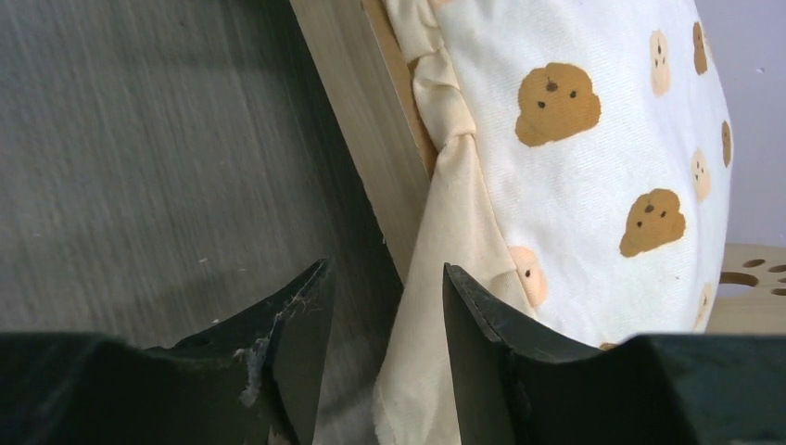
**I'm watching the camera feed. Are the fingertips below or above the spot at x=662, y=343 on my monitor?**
The fingertips appear above the spot at x=662, y=343 in the picture.

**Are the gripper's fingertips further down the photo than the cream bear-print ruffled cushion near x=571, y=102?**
Yes.

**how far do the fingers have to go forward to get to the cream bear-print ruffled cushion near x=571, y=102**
About 71 mm.

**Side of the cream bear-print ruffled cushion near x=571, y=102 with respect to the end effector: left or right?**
From what I can see, right.

